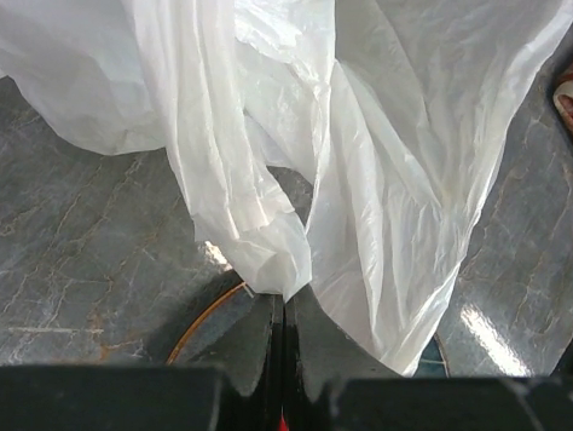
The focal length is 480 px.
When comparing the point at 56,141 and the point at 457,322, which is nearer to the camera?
the point at 56,141

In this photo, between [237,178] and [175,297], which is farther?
[175,297]

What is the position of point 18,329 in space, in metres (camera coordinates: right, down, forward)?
(-0.142, 0.060, 0.248)

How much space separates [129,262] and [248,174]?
0.579 ft

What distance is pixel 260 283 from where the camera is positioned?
0.405 feet

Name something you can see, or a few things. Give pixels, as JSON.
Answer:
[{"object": "thin white translucent plastic bag", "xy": [260, 114]}]

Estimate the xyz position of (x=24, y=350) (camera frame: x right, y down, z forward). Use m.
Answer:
(-0.139, 0.071, 0.249)

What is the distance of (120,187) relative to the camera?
0.274 meters

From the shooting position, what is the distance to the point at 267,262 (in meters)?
0.122

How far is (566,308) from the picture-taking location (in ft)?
1.395

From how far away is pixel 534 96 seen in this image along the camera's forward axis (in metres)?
0.425

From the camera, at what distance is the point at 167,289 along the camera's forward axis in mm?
281

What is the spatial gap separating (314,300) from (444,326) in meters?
0.279

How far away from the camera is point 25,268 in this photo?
252 mm

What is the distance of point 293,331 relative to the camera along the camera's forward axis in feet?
0.321

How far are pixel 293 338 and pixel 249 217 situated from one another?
0.125 feet

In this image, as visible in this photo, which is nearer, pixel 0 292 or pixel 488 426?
pixel 488 426

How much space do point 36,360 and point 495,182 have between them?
358 mm
